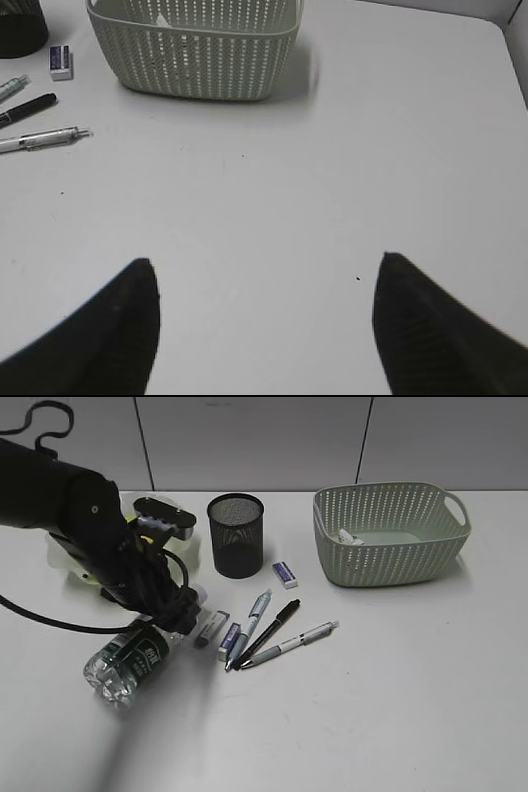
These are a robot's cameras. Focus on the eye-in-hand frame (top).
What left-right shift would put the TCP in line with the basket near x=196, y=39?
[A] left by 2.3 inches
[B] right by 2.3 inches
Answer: [A]
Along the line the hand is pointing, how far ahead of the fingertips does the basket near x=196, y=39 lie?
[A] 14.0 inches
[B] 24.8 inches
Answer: [A]
